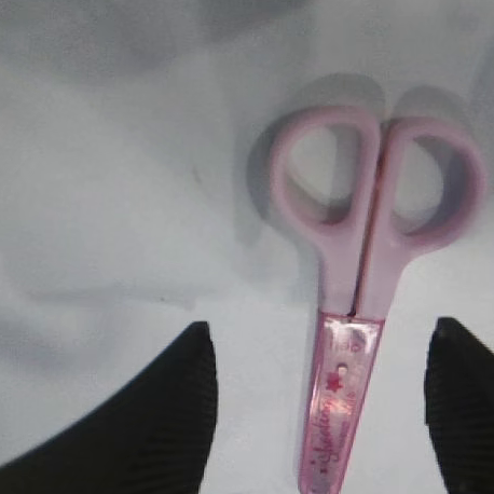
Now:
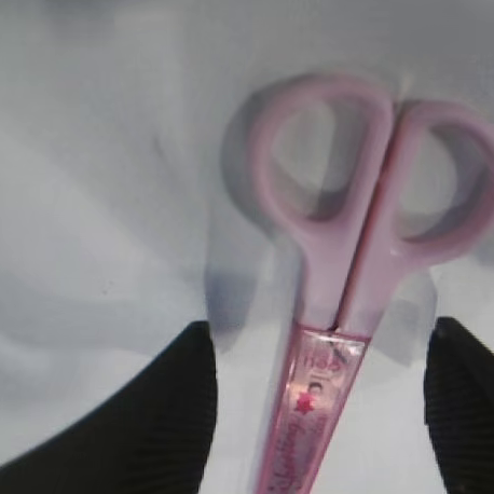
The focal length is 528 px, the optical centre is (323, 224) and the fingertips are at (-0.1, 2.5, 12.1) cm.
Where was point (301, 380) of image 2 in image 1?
[329, 361]
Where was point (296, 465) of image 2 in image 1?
[332, 439]
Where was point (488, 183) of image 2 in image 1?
[468, 181]
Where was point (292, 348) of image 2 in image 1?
[319, 334]
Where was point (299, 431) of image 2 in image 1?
[332, 408]
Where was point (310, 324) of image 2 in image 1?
[332, 312]
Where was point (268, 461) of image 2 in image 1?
[308, 436]
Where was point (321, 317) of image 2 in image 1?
[340, 305]
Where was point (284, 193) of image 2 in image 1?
[299, 204]
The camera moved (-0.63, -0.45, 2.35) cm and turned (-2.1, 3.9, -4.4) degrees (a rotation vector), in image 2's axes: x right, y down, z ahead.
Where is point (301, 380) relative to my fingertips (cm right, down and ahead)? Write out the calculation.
Same point in image 1: (329, 361)
Lens distortion: small
With the camera's turn undone = (329, 361) rotated by (2.1, -3.9, 4.4) degrees = (283, 340)
Disparity in y = 340 - 380 = -40 px
Pixels from centre = 340 - 224 = 116 px
Depth = (focal length · move down - pixels from centre · move ahead) / disparity = (528 · (-0.45) - 116 · 2.35) / (-40) = (-237.6 - 272.6) / (-40) = -510.2 / (-40) = 12.8 cm
Right of the camera = (x - centre x) · depth / focal length = (301 - 323) · 12.8 / 528 = -0.5 cm
Down from the camera = (y - centre y) · depth / focal length = (380 - 224) · 12.8 / 528 = 3.8 cm
From the fingertips = (right, down, depth) - fingertips = (-0.5, 3.8, 12.8) - (-0.1, 2.5, 12.1) = (-0.4, 1.3, 0.7) cm
Between the fingers? maybe
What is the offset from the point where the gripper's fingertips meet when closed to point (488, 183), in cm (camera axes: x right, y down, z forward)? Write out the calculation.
Same point in image 1: (468, 181)
Lens distortion: small
With the camera's turn undone = (468, 181) rotated by (2.1, -3.9, 4.4) degrees = (434, 172)
Disparity in x = 434 - 488 = -54 px
Pixels from centre = 434 - 323 = 111 px
Depth = (focal length · move right - pixels from centre · move ahead) / disparity = (528 · (-0.63) - 111 · 2.35) / (-54) = (-332.64 - 260.85) / (-54) = -593.49 / (-54) = 11.0 cm
Right of the camera = (x - centre x) · depth / focal length = (488 - 323) · 11.0 / 528 = 3.4 cm
Down from the camera = (y - centre y) · depth / focal length = (183 - 224) · 11.0 / 528 = -0.9 cm
From the fingertips = (right, down, depth) - fingertips = (3.4, -0.9, 11.0) - (-0.1, 2.5, 12.1) = (3.5, -3.4, -1.1) cm
Between the fingers? no
